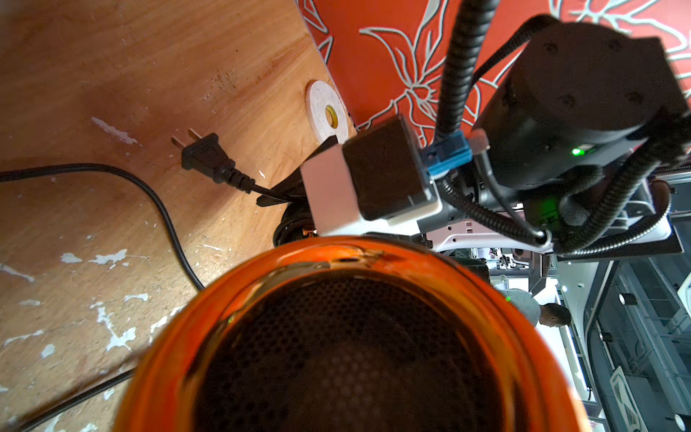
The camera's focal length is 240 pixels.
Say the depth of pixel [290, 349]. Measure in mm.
65mm

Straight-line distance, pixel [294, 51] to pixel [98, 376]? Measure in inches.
17.2in

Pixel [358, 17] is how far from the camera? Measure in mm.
493mm

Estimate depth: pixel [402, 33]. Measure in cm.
49.3cm

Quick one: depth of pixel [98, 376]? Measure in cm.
16.3cm

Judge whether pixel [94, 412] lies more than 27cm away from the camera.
no

